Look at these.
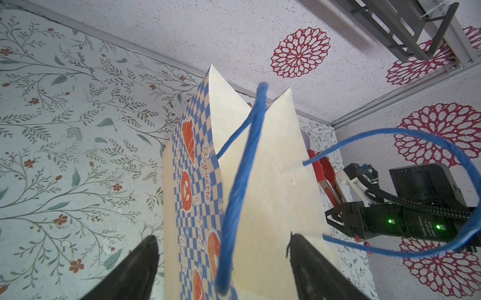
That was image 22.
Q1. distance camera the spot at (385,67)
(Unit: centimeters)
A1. 56.3

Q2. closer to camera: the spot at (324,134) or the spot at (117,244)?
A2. spot at (117,244)

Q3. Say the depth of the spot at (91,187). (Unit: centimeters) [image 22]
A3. 31.6

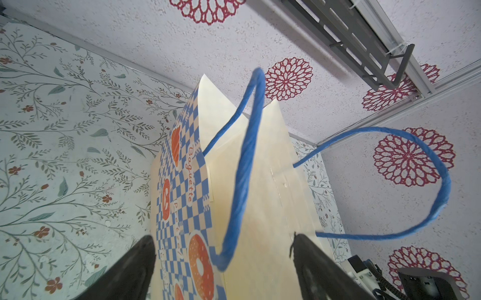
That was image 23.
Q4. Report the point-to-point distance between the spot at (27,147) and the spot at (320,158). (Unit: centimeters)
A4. 98.5

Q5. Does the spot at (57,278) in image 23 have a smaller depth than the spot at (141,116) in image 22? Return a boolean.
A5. true

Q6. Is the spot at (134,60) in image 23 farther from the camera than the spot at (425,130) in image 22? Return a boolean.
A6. false

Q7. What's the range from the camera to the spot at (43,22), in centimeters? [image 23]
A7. 40.6

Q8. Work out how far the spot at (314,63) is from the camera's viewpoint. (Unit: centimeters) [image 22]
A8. 55.2

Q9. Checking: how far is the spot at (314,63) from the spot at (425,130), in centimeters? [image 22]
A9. 46.0

